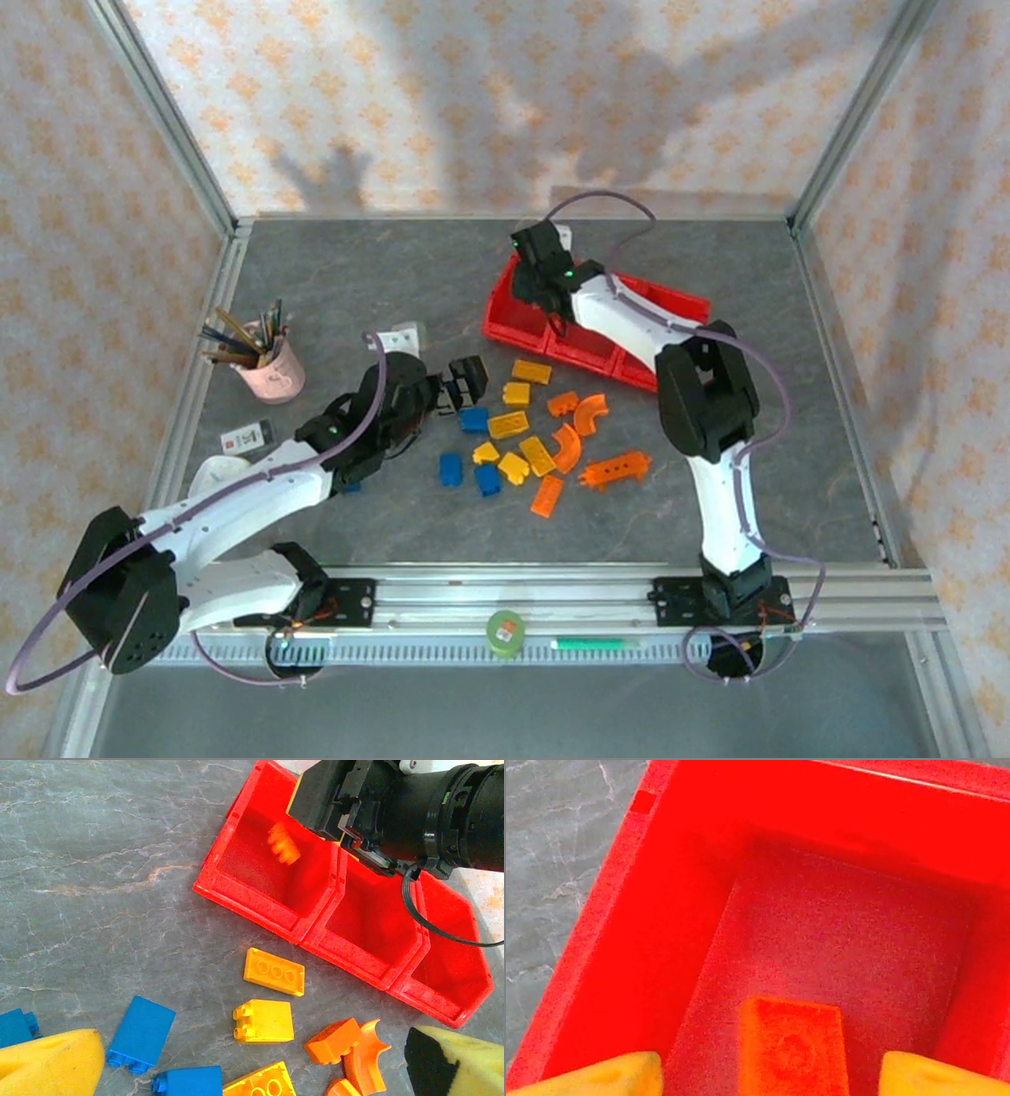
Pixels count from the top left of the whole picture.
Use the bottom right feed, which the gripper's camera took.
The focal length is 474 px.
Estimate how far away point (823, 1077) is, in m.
0.14
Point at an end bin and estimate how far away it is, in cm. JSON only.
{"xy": [863, 823], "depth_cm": 15.5}
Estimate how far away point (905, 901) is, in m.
0.19
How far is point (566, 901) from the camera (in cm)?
22.5
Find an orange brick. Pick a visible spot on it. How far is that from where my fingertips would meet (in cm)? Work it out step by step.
Where the fingertips would meet: at (772, 1075), depth ≈ 9.3 cm
Orange brick: at (793, 1055), depth ≈ 14.4 cm
Forward = object depth − fingertip depth = 14.4 − 9.3 = 5.1 cm
Right of the fingertips ≈ 0.6 cm
Down from the fingertips ≈ 1.3 cm
Distance = √(forward² + right² + down²) = √(5.1² + 0.6² + 1.3²) = 5.3 cm
